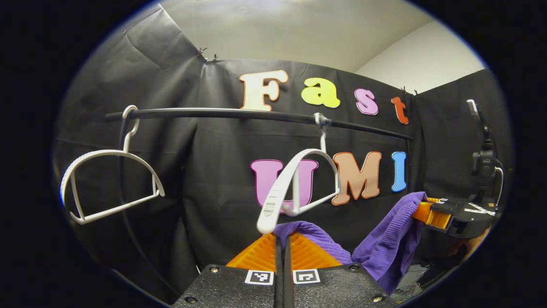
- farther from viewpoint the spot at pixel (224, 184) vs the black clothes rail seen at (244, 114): The spot at pixel (224, 184)
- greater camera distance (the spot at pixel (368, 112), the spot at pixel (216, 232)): The spot at pixel (368, 112)
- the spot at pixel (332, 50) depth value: 1574 millimeters
